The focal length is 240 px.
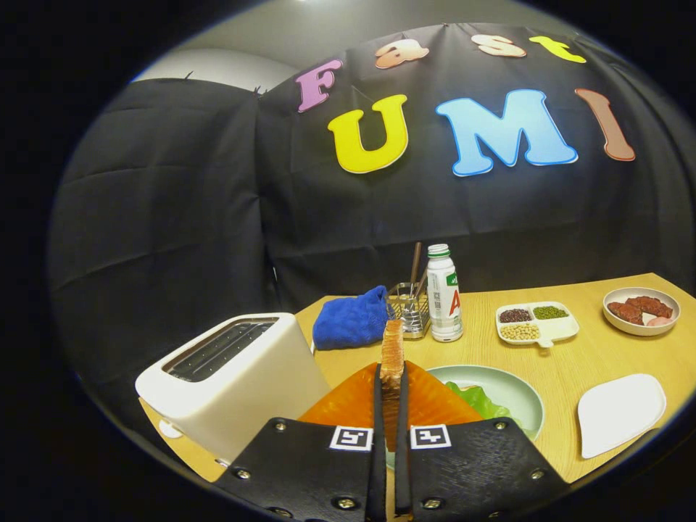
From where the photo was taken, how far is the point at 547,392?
0.558ft

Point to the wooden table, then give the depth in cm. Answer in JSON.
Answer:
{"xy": [576, 362], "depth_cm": 19.2}

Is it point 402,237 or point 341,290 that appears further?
point 341,290

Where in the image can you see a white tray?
[620,413]

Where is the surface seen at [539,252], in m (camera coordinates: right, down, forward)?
(0.489, -0.031, 0.467)

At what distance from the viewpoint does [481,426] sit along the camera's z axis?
0.173 feet

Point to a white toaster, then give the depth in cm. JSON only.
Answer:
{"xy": [231, 377], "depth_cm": 14.1}

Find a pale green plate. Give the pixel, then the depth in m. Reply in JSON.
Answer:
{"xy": [522, 399], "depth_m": 0.171}

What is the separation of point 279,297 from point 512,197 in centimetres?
103.6

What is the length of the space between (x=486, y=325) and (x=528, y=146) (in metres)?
0.53

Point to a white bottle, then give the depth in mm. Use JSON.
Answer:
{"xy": [444, 293], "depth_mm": 377}

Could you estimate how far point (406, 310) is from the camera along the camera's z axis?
0.45m

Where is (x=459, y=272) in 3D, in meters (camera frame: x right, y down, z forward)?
(0.308, 0.035, 0.609)

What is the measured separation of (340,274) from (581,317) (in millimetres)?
753

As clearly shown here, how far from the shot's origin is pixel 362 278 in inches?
31.76

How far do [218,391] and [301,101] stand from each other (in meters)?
1.21

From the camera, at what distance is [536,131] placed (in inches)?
14.98

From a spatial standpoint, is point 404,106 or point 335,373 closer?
point 335,373

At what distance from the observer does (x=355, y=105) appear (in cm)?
70.9

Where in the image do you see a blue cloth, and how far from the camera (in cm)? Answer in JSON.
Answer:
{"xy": [351, 319], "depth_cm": 46.0}

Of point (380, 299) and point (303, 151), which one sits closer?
point (380, 299)

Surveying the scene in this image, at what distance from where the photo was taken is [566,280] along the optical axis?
43.5 centimetres

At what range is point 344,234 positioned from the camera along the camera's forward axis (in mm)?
811
